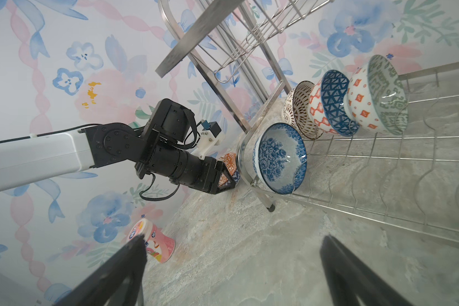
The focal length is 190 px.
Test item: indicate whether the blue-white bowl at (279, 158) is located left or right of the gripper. Right
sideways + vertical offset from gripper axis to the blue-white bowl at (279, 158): Right 9.8 centimeters; down 11.5 centimeters
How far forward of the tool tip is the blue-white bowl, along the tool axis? 26.2 centimeters
